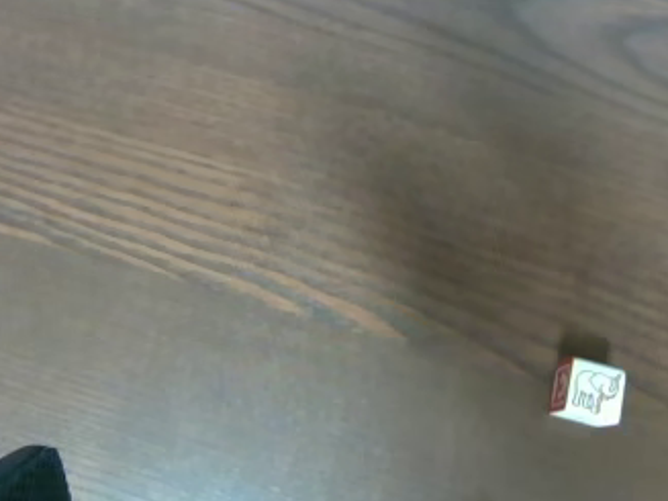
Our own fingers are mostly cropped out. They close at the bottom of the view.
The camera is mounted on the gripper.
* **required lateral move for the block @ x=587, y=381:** Right
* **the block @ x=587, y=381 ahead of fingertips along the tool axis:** 22 cm
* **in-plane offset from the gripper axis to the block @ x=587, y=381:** Right: 12 cm, down: 15 cm
